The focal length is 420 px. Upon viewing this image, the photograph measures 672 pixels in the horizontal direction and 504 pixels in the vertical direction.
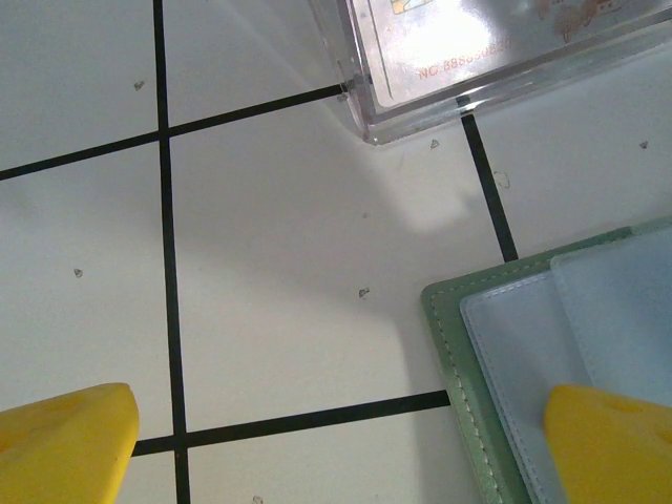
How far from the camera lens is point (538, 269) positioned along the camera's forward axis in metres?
0.105

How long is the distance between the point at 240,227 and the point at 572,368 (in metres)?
0.098

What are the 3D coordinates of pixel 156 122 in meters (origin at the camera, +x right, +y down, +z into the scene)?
(-0.063, -0.047, 0.146)

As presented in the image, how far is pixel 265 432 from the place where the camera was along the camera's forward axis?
11.2 centimetres

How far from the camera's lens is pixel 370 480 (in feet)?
0.344

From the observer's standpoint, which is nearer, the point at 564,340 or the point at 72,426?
the point at 72,426

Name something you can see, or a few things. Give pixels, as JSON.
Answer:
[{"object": "clear case", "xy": [471, 63]}]

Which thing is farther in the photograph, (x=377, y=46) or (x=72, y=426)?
(x=377, y=46)

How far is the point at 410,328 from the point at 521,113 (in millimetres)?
73

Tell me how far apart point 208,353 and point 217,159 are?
6.3 centimetres

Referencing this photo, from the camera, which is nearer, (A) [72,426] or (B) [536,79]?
(A) [72,426]

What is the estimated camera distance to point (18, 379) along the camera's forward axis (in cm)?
12.8

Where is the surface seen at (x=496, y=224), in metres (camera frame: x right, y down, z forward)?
(0.046, -0.009, 0.117)

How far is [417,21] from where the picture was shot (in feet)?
0.352

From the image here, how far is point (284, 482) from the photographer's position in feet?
0.354

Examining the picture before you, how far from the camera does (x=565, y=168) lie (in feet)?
0.387

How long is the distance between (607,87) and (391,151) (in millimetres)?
67

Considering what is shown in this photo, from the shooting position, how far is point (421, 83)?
118 millimetres
